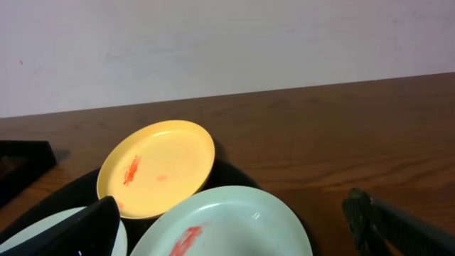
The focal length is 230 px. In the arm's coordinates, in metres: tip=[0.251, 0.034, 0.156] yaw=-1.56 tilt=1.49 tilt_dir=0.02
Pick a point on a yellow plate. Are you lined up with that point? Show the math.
Yellow plate: at (157, 167)
Going straight down, the gripper lands: below the image
Offset right in the image ≈ -0.132 m
Offset up in the image ≈ 0.220 m
Image right, in the arm's axes = (cos(yaw), sin(yaw)) = (cos(-1.56), sin(-1.56)) = (0.011, -1.000)
Image up, in the arm's axes = (-sin(yaw), cos(yaw)) = (1.000, 0.011)
Move = offset right * image right + offset up * image up = -0.132 * (0.011, -1.000) + 0.220 * (1.000, 0.011) = (0.219, 0.134) m
Target = tip + move = (0.251, 0.034) + (0.219, 0.134) = (0.470, 0.168) m
Distance to move = sqrt(0.219^2 + 0.134^2) = 0.257 m
Lined up (within 0.02 m)? 0.257 >= 0.02, so no
